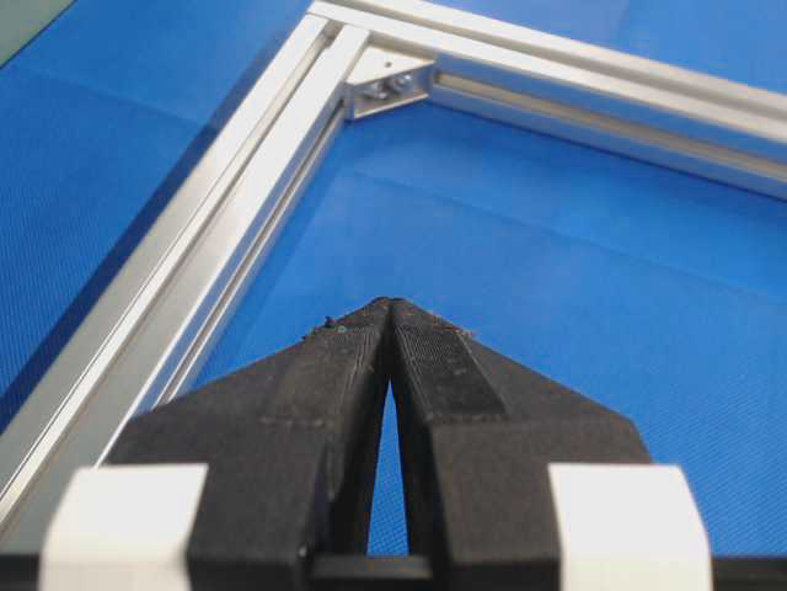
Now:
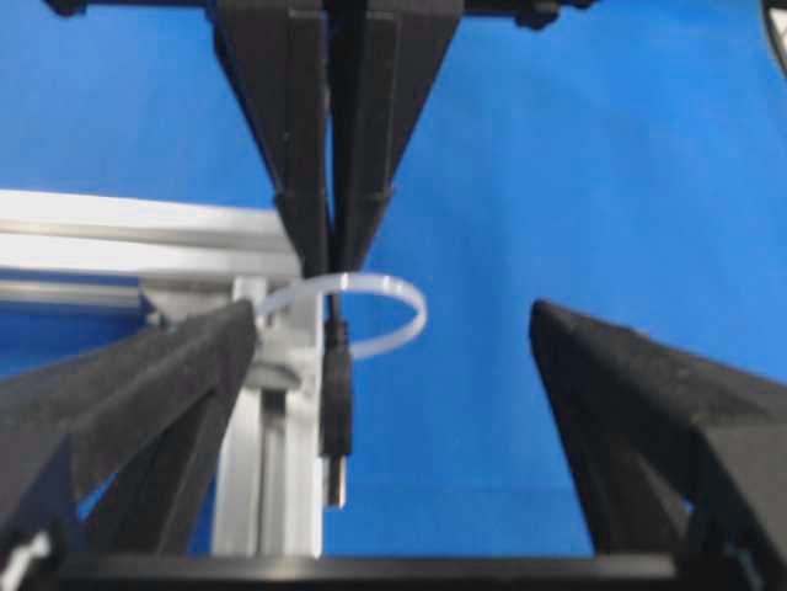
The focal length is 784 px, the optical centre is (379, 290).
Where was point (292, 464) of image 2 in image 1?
out of view
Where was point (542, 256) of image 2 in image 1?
out of view
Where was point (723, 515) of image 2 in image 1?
on the gripper
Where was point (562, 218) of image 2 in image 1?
out of view
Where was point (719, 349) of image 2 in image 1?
out of view
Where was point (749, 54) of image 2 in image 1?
out of view
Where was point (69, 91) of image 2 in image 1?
[725, 33]
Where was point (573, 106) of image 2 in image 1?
out of view
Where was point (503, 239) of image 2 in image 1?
out of view
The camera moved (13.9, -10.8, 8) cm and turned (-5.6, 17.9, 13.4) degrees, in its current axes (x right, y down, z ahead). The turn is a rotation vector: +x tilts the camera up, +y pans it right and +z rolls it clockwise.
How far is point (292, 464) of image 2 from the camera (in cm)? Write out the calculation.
In image 1: out of view, so can't triangulate
Depth by eye ≈ 22.8 cm
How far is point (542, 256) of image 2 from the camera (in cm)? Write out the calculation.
In image 1: out of view, so can't triangulate
Depth by eye ≈ 32.6 cm
